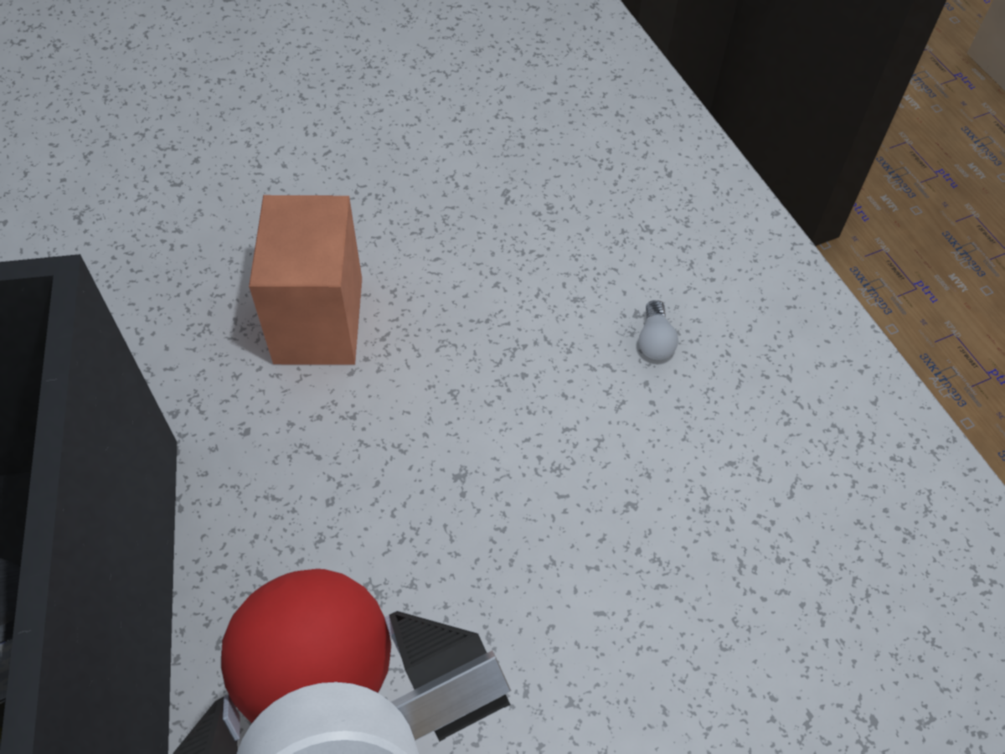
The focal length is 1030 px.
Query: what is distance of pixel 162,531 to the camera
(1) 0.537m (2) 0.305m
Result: 1
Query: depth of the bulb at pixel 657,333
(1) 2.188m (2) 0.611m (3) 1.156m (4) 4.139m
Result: 2
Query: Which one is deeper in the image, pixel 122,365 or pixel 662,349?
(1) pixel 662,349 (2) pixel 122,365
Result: 1
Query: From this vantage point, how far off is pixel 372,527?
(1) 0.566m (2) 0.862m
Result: 1
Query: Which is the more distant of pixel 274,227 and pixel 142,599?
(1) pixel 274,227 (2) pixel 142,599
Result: 1
